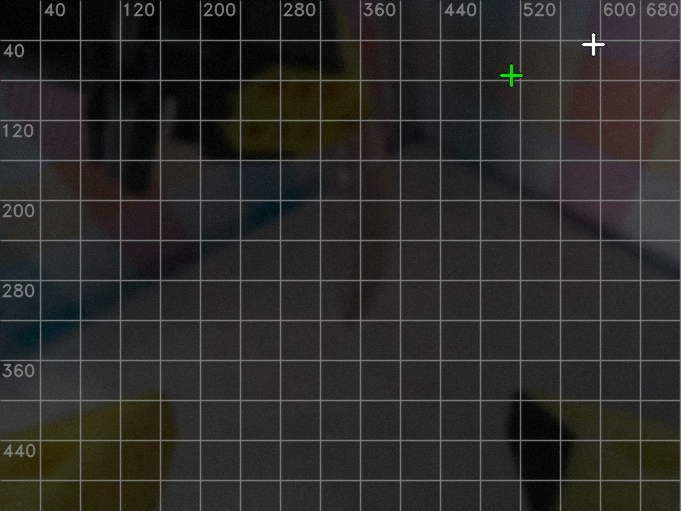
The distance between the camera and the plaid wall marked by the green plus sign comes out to 18 inches.
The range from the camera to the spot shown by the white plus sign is 15 inches.
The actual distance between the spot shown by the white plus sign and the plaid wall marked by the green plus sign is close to 4 inches.
